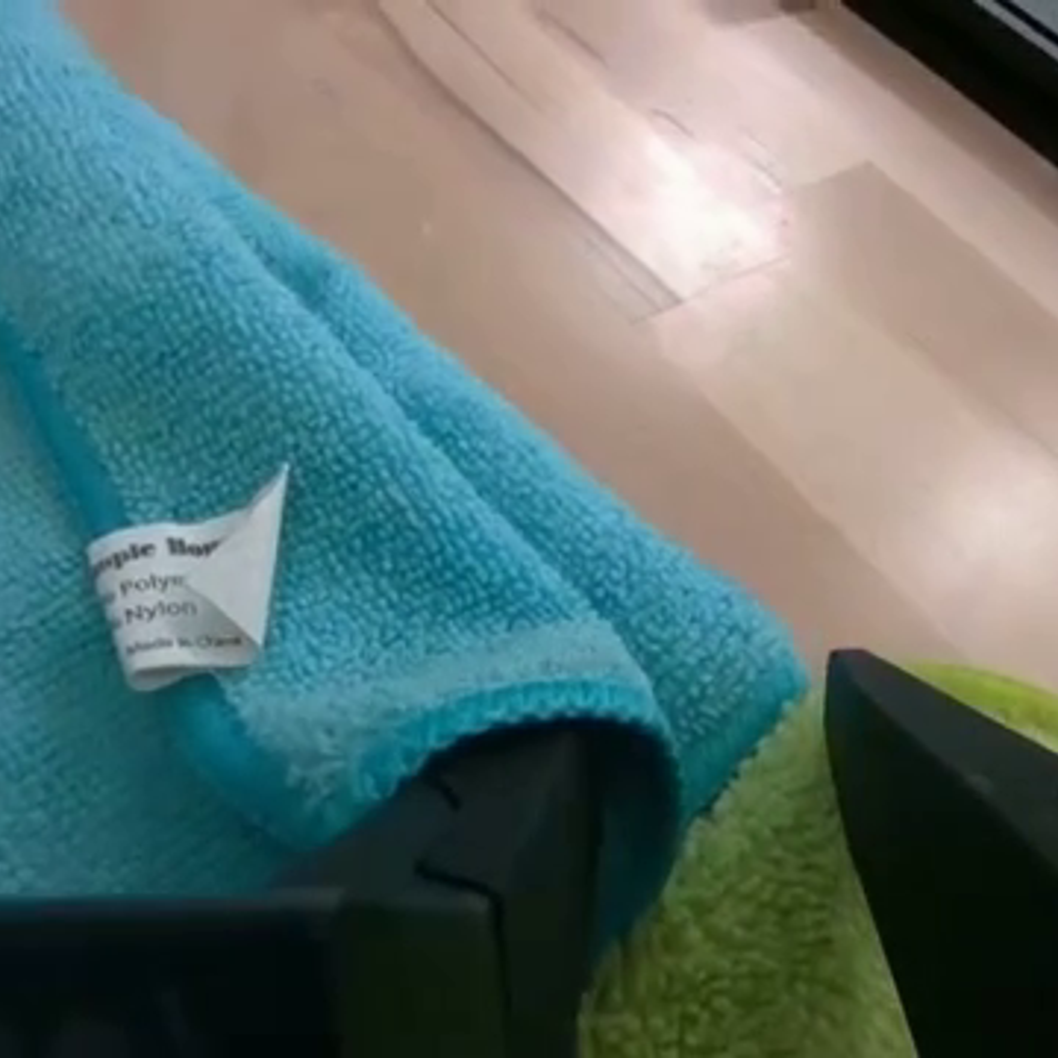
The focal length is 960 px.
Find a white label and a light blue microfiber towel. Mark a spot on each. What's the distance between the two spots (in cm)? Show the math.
White label: at (177, 574), depth ~ 9.5 cm
Light blue microfiber towel: at (42, 339), depth ~ 10.9 cm
Difference across the image ~ 3.4 cm
Depth difference = 10.9 - 9.5 = 1.4 cm
Straight-line distance = sqrt(difference across the image**2 + depth difference**2) = sqrt(3.4**2 + 1.4**2) = 3.7 cm
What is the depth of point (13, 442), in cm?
11.0
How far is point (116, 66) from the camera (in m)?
0.16
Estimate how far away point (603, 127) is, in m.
0.19
